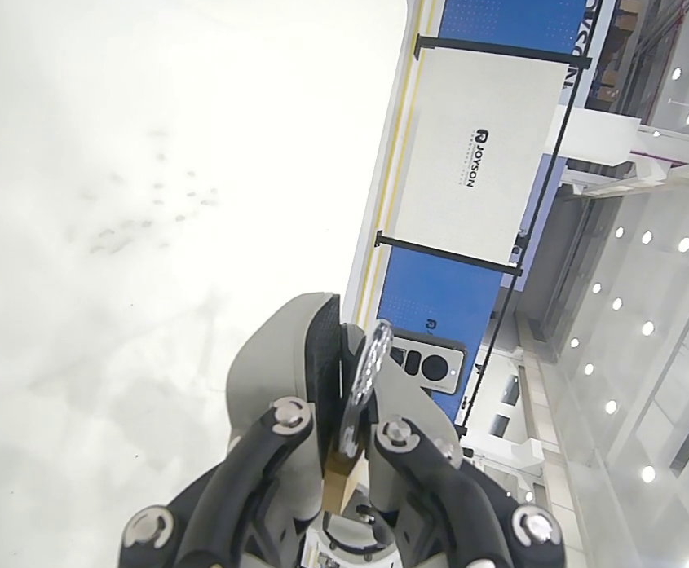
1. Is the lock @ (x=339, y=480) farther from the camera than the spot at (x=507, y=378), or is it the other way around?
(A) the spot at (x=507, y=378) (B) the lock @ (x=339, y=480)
(A) the spot at (x=507, y=378)
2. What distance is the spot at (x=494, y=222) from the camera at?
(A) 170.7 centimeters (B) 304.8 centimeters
(B) 304.8 centimeters
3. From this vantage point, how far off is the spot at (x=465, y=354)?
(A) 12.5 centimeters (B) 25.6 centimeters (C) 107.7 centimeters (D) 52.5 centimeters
(B) 25.6 centimeters
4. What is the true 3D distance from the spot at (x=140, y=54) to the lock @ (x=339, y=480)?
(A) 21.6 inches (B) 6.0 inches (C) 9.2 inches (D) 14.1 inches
(C) 9.2 inches
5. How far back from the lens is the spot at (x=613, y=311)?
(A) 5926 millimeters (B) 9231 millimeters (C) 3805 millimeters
(A) 5926 millimeters
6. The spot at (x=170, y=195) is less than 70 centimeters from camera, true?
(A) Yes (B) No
(A) Yes
